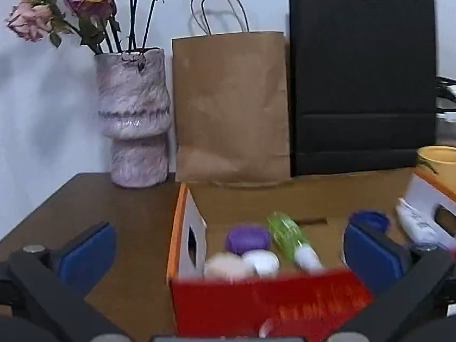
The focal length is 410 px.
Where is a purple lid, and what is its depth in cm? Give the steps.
Location: (243, 238)
Endpoints: (225, 242), (269, 233)
Size in the image = √((269 - 225)² + (242 - 233)²) = 45 px
Actual size ≈ 5.4 cm
Distance = focal length × actual size / size in the image = 410 × 5.4 / 45 = 49.2 cm
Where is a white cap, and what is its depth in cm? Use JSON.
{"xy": [307, 260], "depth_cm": 41.5}
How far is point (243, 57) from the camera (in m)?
0.703
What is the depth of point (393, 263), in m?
0.105
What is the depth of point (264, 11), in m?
0.738
